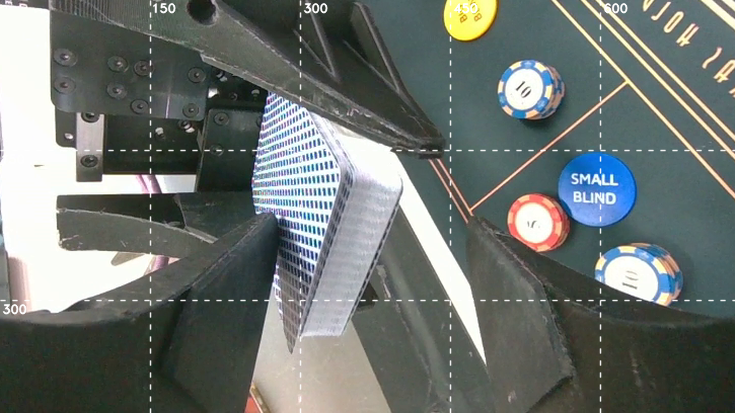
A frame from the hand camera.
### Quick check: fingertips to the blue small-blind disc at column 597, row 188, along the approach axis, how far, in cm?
9.2 centimetres

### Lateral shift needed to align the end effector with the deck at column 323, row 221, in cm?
Left: 1.2 centimetres

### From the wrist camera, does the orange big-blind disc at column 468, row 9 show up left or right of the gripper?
Right

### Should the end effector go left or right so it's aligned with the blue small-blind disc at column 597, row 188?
Right

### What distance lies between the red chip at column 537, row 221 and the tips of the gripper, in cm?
19.2 centimetres

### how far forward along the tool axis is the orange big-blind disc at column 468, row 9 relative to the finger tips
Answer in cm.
24.5 centimetres

